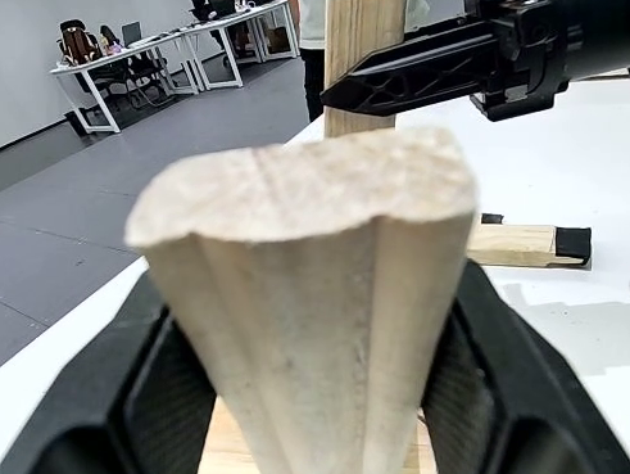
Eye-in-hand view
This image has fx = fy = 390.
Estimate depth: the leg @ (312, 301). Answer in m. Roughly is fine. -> 0.06 meters
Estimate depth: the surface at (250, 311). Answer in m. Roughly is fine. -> 0.06 meters
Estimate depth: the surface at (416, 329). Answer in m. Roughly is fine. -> 0.06 meters
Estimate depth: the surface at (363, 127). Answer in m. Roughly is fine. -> 0.21 meters
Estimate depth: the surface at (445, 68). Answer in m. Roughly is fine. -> 0.18 meters
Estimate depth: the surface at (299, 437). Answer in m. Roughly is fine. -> 0.08 meters
